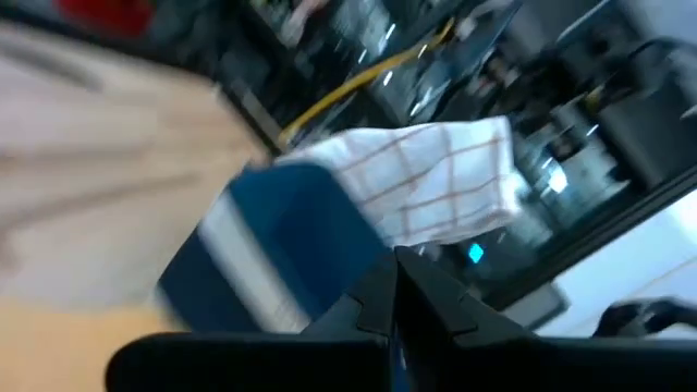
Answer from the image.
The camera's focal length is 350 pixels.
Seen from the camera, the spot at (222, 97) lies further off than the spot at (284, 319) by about 0.509 m.
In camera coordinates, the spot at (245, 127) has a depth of 0.710 m.
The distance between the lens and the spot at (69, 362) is 0.193 m.
